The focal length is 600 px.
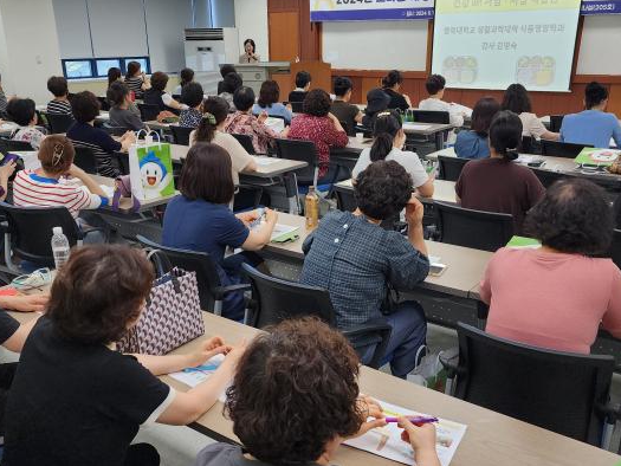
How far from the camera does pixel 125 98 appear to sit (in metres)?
7.30

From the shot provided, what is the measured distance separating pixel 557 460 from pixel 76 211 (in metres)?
3.08

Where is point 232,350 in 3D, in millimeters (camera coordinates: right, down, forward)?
(-262, 395, 2000)

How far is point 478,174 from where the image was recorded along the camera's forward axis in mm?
3770

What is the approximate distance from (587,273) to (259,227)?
5.97 ft

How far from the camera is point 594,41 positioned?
1019cm

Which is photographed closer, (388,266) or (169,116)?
(388,266)

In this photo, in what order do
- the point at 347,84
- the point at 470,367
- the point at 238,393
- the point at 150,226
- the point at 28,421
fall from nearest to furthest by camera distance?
the point at 238,393 → the point at 28,421 → the point at 470,367 → the point at 150,226 → the point at 347,84

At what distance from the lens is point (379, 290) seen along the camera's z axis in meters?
2.52

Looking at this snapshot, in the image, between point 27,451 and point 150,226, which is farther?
point 150,226

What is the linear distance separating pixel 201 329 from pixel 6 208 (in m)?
1.97

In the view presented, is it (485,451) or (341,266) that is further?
(341,266)

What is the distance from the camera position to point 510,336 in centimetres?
208

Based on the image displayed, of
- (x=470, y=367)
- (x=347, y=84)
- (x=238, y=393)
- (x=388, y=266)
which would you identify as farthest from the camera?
(x=347, y=84)

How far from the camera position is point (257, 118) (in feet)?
20.9

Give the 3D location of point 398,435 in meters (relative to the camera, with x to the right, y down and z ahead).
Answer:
(0.24, 0.55, 1.60)

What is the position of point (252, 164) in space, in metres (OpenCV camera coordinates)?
(-0.49, -0.56, 5.11)

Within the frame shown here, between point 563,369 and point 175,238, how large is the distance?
1.99m

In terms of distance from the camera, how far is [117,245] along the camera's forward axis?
60.9 inches

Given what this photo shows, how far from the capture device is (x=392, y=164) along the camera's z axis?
2.57m

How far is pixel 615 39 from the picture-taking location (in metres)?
10.0

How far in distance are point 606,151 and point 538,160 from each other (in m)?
0.54

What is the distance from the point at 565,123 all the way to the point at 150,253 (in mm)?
5081
